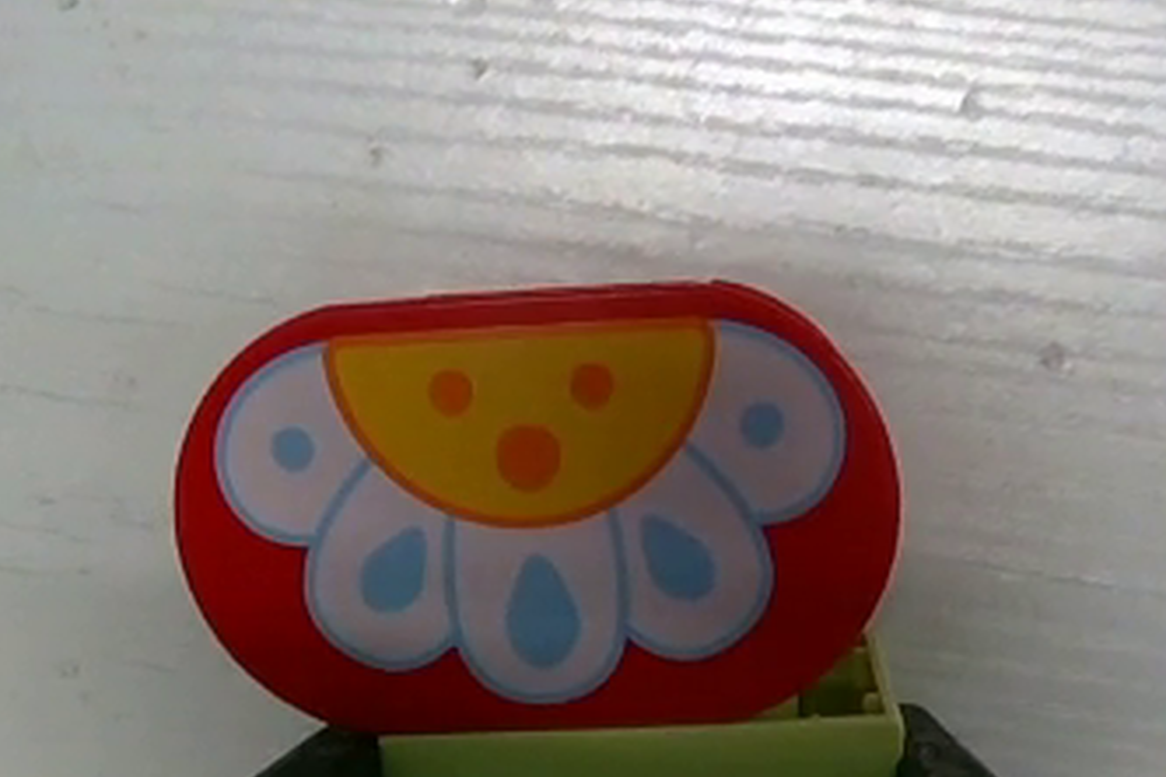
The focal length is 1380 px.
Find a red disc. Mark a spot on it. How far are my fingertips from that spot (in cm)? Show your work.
Where the fingertips would meet: pixel (645, 732), depth ≈ 14.9 cm
Red disc: pixel (537, 509), depth ≈ 11.8 cm
Ahead = object depth - fingertip depth = 11.8 - 14.9 = -3.1 cm
Right of the fingertips ≈ -0.8 cm
Down from the fingertips ≈ -2.3 cm
Total distance = √(ahead² + right² + down²) = √((-3.1)² + (-0.8)² + (-2.3)²) = 3.9 cm
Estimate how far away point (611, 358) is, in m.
0.115
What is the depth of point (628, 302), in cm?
11.5
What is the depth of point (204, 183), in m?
0.145
